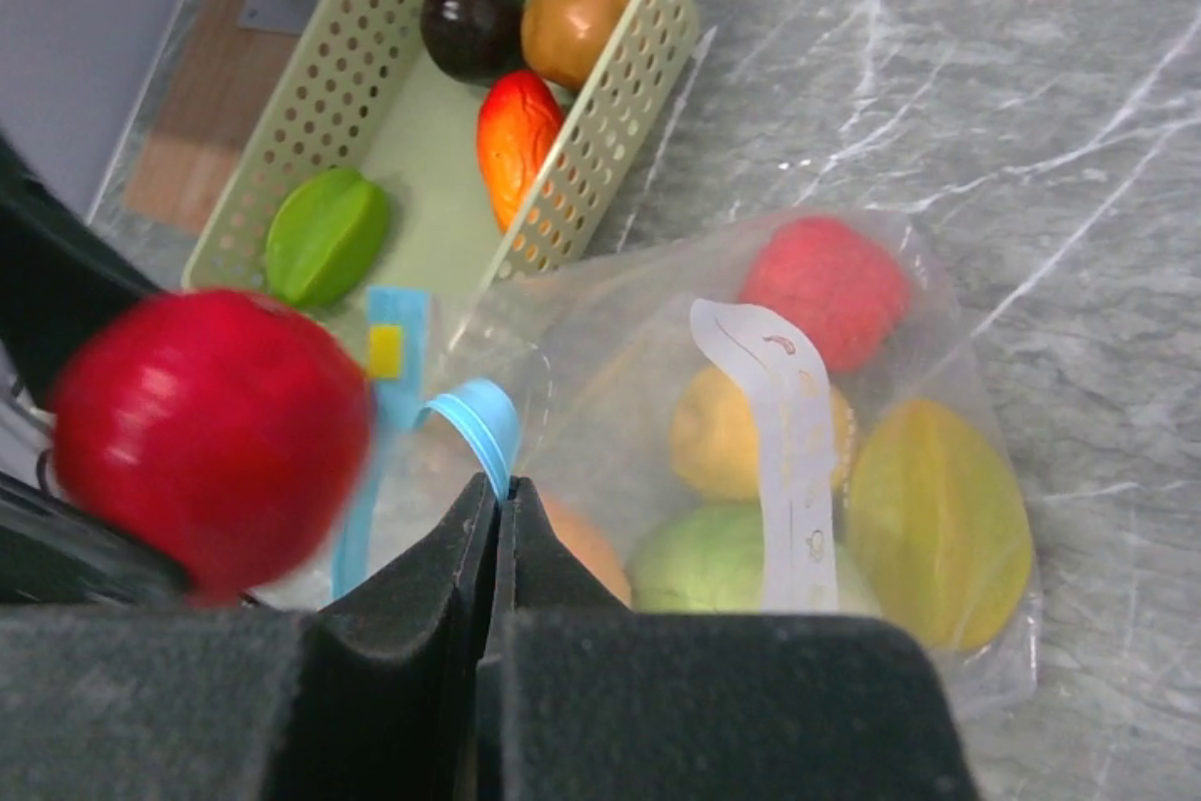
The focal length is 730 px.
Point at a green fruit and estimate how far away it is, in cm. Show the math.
Position in the image: (332, 217)
Edges: (279, 212), (371, 267)
Apparent size = sqrt((371 - 279)^2 + (267 - 212)^2) = 107 px
Real size: about 6.5 cm
Distance from the camera = focal length * real size / apparent size = 730 * 6.5 / 107 = 44.3 cm
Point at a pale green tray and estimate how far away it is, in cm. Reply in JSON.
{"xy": [372, 112], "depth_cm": 49.2}
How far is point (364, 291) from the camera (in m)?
0.48
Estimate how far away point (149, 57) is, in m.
0.69
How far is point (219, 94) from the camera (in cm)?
58.0
